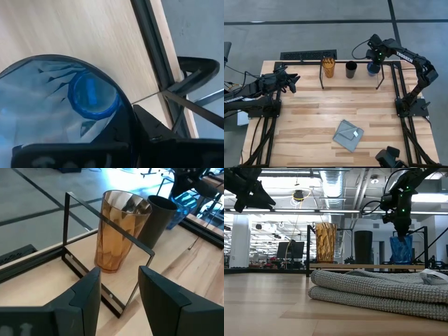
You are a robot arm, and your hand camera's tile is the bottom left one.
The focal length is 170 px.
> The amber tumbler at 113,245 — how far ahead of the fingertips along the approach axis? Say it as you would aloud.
eight inches
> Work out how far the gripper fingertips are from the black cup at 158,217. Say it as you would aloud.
thirteen inches
